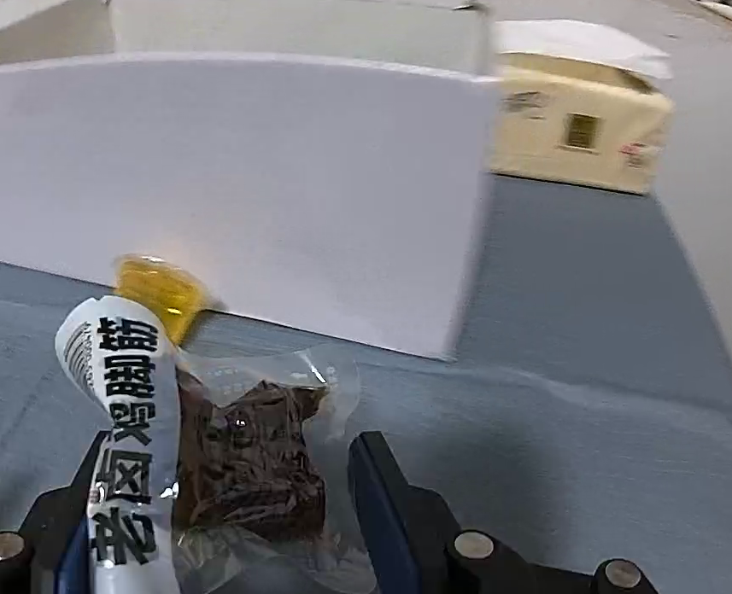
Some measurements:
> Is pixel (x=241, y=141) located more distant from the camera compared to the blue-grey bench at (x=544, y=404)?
no
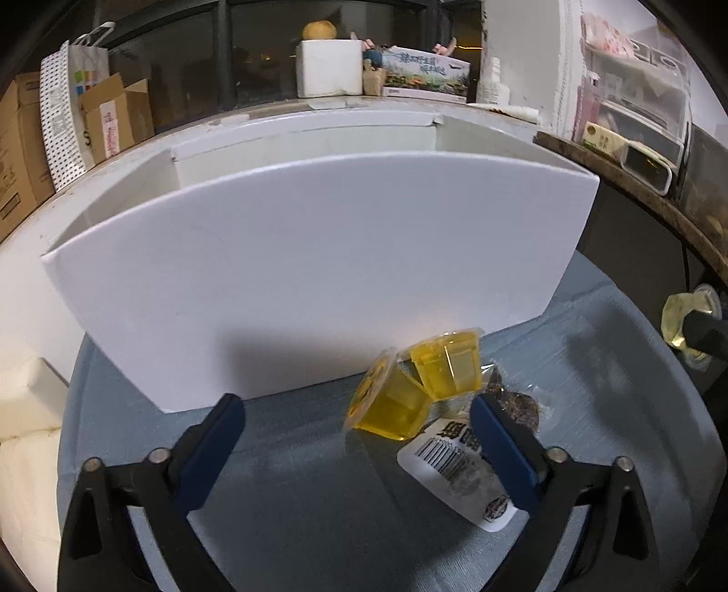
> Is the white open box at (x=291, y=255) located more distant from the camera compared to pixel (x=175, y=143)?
no
